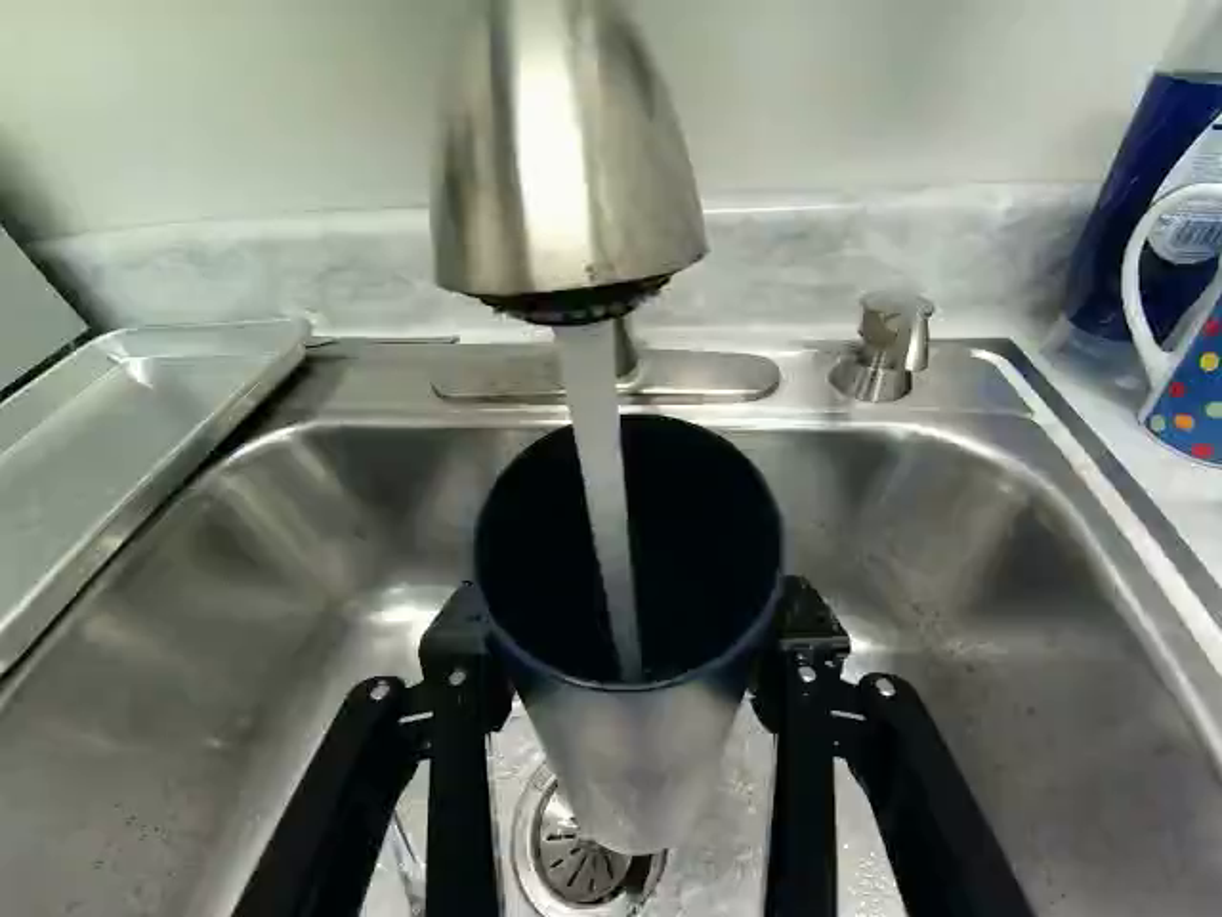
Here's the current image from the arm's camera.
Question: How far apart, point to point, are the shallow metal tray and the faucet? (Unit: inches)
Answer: ~18.0 in

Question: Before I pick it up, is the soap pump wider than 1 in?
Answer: yes

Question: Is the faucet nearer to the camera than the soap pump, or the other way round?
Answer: the faucet

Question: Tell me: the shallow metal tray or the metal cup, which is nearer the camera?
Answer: the metal cup

